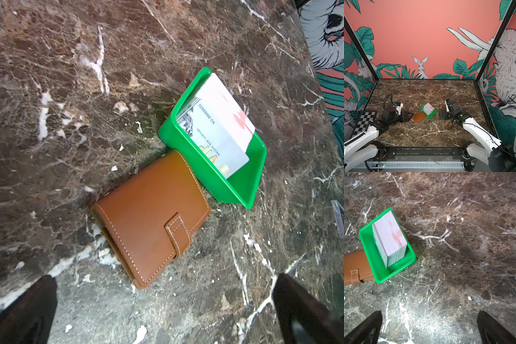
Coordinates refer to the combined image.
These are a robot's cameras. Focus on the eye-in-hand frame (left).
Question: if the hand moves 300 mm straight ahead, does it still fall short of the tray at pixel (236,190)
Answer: nope

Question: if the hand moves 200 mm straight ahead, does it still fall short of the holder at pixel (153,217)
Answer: nope

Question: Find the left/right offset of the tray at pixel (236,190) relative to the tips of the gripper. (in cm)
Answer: right by 8.7 cm

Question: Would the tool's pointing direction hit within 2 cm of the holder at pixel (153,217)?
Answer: nope

